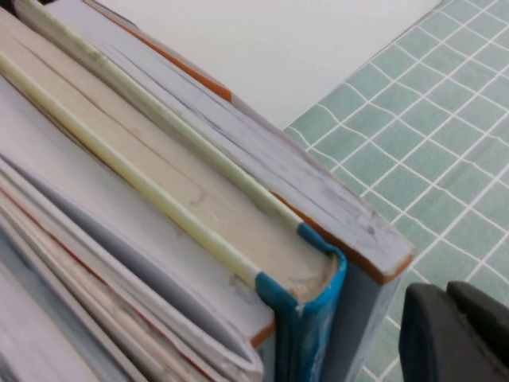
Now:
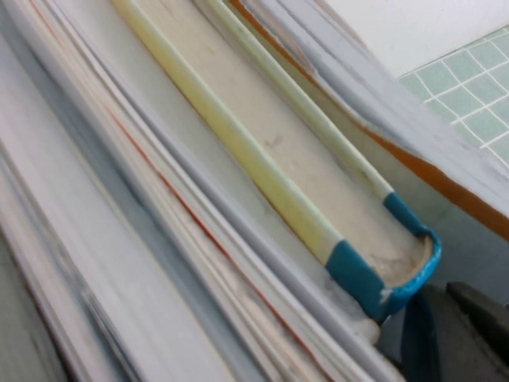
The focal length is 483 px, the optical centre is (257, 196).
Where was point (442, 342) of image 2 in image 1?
on the gripper
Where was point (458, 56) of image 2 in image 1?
[388, 52]
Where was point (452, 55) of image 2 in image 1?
[382, 53]
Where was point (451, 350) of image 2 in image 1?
on the gripper
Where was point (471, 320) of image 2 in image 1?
on the gripper
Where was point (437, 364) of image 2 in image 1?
on the gripper
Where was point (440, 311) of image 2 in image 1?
on the gripper
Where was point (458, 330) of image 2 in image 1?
on the gripper
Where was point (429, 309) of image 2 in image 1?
on the gripper
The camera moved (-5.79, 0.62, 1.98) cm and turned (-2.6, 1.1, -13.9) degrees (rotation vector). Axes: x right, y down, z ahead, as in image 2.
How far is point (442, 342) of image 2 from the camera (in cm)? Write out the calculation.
In image 1: it moves with the camera, so can't triangulate
Depth by eye ≈ 8.6 cm
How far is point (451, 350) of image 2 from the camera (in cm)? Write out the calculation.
In image 1: it moves with the camera, so can't triangulate
Depth by eye ≈ 8.4 cm
